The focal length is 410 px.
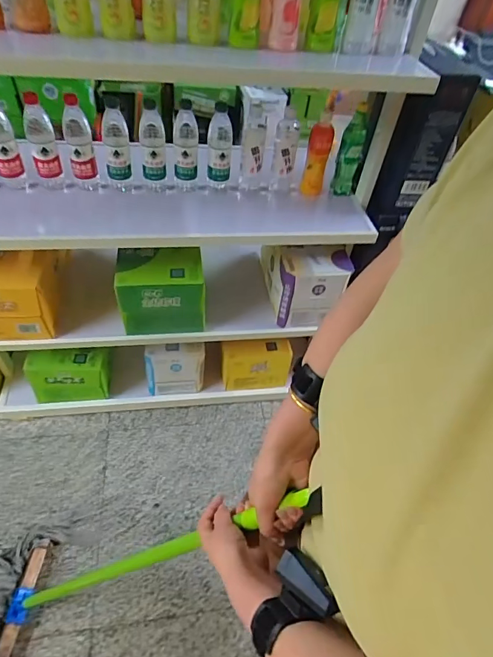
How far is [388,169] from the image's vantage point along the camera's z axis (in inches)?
43.77

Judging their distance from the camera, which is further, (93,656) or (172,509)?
(172,509)

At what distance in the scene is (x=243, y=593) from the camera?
44.0 centimetres

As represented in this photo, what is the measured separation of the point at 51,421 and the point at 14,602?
22.05 inches

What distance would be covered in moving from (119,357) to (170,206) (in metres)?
0.66

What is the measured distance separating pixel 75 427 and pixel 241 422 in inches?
23.86

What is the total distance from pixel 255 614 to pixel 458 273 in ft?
1.26

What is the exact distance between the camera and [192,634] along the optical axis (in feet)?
3.69

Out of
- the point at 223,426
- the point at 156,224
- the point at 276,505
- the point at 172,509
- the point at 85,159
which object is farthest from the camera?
the point at 223,426

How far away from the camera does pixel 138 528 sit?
1.29 meters

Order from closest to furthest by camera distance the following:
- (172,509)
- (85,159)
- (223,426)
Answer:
(85,159) < (172,509) < (223,426)

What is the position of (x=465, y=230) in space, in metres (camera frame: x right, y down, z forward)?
(0.122, -0.054, 0.230)

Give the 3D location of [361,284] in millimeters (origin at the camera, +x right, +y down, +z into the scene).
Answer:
(123, -48, 443)

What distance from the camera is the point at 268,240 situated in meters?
1.05

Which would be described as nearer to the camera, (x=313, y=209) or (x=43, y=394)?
(x=313, y=209)

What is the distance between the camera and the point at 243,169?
1.13 meters

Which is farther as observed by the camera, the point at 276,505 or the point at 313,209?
the point at 313,209

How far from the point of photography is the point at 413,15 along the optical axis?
868 millimetres

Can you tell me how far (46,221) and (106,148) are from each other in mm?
284

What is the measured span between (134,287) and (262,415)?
0.76 meters

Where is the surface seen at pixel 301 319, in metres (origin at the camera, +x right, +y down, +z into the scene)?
(0.175, -0.030, 1.312)

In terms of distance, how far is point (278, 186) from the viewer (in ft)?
3.87

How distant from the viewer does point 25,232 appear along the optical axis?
1.13 metres
